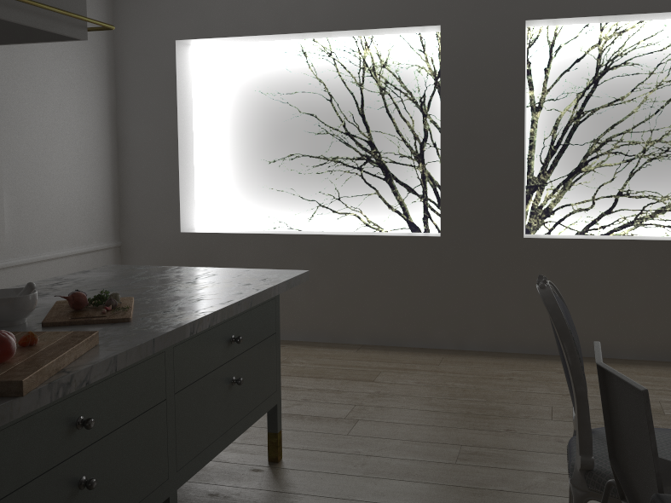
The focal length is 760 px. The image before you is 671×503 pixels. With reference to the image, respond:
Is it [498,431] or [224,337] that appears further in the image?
[498,431]

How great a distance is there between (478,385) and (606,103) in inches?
78.6

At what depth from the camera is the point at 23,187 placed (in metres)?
4.24

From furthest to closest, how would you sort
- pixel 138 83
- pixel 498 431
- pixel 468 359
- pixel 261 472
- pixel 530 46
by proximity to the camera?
pixel 138 83, pixel 530 46, pixel 468 359, pixel 498 431, pixel 261 472

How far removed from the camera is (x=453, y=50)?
14.5 feet

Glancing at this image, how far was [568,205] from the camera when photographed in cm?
473

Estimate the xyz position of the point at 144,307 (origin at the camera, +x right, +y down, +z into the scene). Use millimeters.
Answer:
(-550, 160, 2197)

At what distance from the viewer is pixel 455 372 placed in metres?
4.11

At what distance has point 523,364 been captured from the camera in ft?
13.9

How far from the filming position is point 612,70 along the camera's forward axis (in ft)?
15.0

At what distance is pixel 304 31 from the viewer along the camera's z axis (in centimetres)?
466

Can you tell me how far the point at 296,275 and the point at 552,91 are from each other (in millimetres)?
2655

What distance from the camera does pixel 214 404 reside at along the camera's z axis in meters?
2.35

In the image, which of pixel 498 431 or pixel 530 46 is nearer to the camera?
pixel 498 431

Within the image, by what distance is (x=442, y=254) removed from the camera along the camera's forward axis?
4.58m

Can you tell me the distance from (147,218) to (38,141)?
97 cm

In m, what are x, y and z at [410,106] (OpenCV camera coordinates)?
(0.49, -0.96, 4.94)

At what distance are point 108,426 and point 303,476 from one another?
44.9 inches

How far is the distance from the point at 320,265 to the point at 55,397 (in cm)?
338

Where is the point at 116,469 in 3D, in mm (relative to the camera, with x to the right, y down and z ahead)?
(-522, 519, 1836)

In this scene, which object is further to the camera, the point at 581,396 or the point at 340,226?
the point at 340,226

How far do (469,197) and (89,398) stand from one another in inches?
124

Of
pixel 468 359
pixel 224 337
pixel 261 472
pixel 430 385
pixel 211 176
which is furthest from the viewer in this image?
pixel 211 176
